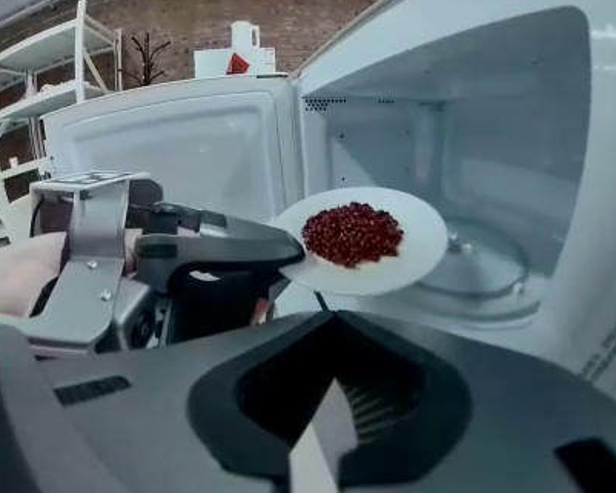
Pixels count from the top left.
The spot at pixel <341, 3> and the spot at pixel <195, 8>: which is further from the camera? -> The spot at pixel <341, 3>.
Tell which is farther away: the spot at pixel <272, 16> or the spot at pixel <237, 42>. -> The spot at pixel <272, 16>.
Looking at this photo, what's the depth of the spot at pixel <272, 9>, in m? -> 1.52m.
